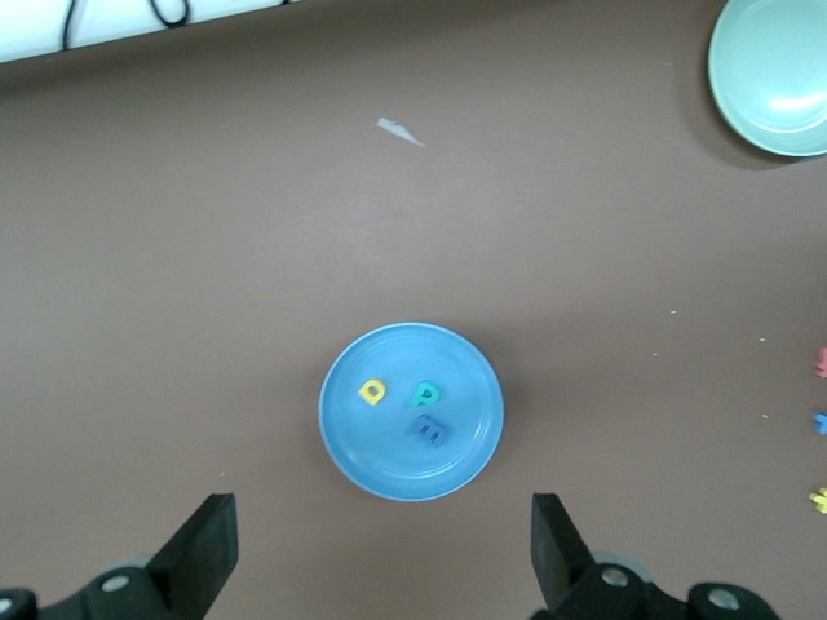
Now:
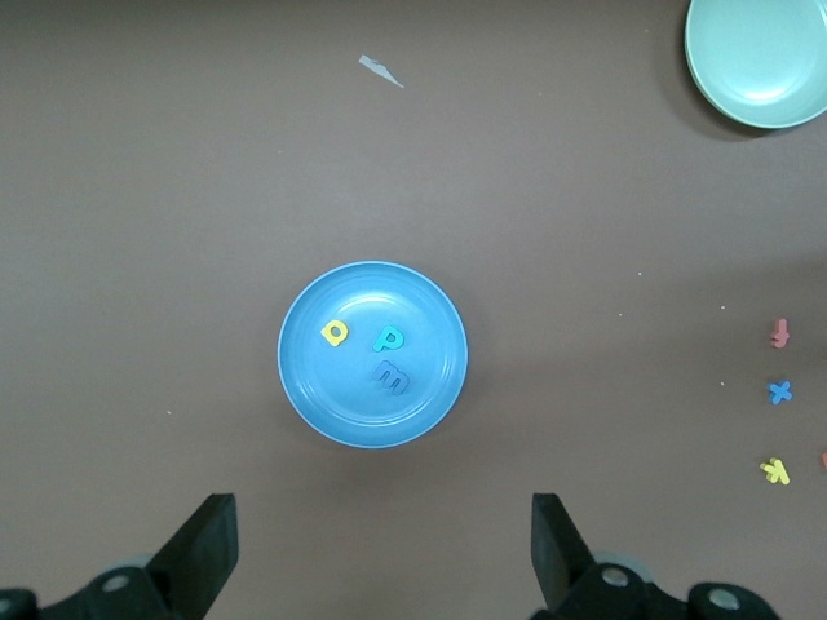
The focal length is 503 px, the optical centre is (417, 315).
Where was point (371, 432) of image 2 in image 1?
[414, 485]
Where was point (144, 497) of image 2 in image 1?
hidden
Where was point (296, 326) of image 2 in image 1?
[335, 388]
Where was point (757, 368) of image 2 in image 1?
[802, 398]
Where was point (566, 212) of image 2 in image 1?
[594, 256]
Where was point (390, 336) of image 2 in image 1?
[427, 392]
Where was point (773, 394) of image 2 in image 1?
[820, 424]
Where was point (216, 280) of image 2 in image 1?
[255, 348]
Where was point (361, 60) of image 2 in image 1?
[379, 122]
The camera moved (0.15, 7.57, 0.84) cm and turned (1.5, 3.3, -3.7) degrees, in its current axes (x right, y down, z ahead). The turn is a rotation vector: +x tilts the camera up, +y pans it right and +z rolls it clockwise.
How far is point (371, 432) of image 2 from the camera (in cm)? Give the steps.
Match in image 1: (414, 485)
Lens distortion: small
Corrected for the turn = (414, 485) rotated by (-1.5, -3.3, 3.7) degrees = (373, 499)
Shift in y = 499 - 432 = 67 px
Pixels from centre = 499 - 315 = 184 px
Depth = (focal length * move down - pixels from centre * move ahead) / shift = (503 * 7.57 - 184 * 0.84) / 67 = (3807.71 - 154.56) / 67 = 3653.15 / 67 = 54.5 cm
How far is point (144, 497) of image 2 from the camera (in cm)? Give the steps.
Match in image 1: hidden, so can't triangulate
Estimated depth ≈ 54.4 cm
